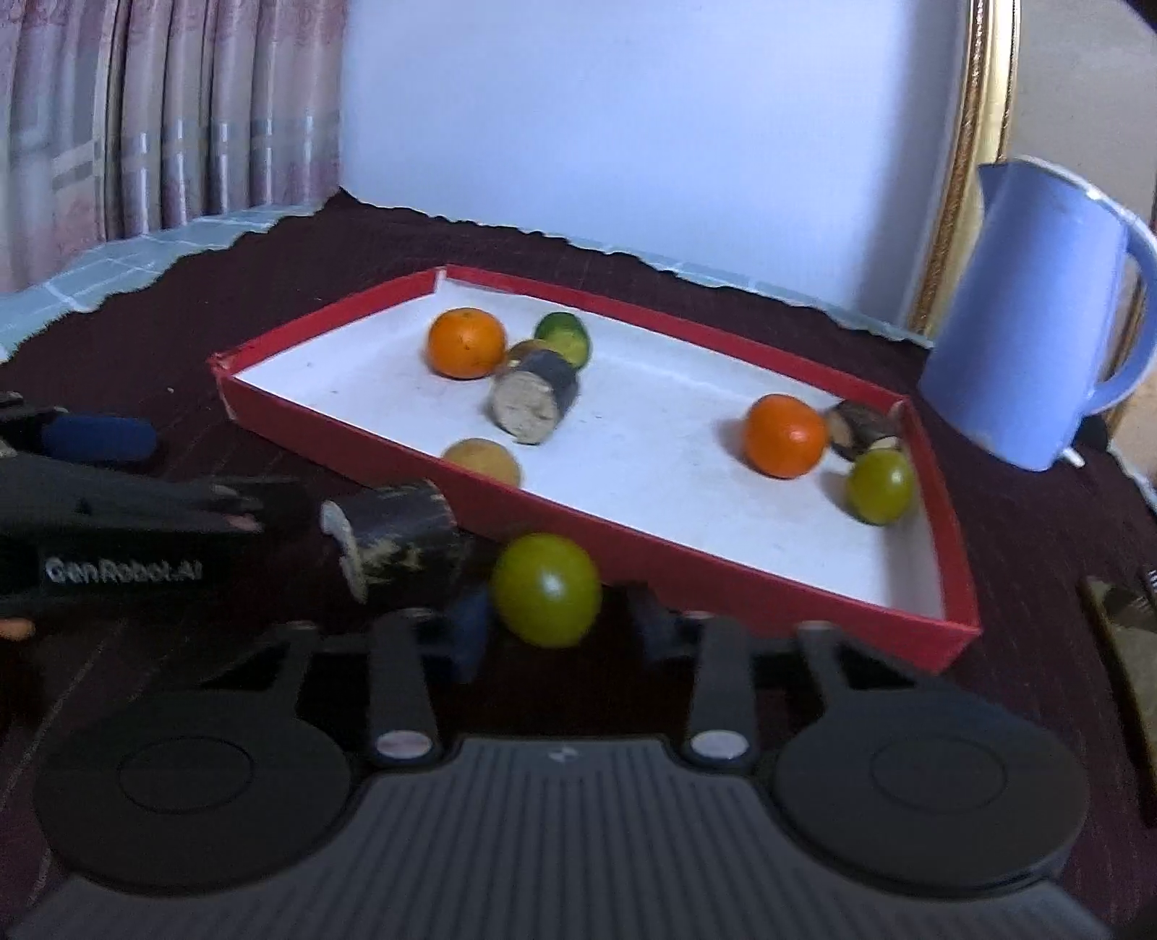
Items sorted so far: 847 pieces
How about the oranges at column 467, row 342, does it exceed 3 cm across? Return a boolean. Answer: true
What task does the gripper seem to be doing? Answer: It seems to be moving a small green fruit into or out of the shallow box.
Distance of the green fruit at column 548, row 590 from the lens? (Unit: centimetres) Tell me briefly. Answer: Approximately 12.5 cm.
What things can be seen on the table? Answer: A red-rimmed box, orange and green fruits, dark cut chunks, a blue pitcher and grippers
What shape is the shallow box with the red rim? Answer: Rectangular
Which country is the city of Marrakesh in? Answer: Marrakesh is in Morocco.
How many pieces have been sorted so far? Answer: So far, 847 pieces have been sorted.
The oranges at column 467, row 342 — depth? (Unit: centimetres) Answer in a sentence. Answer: The depth is 26.6 cm.
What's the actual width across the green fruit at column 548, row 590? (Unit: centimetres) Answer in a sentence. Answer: I'd estimate 2.9 cm.
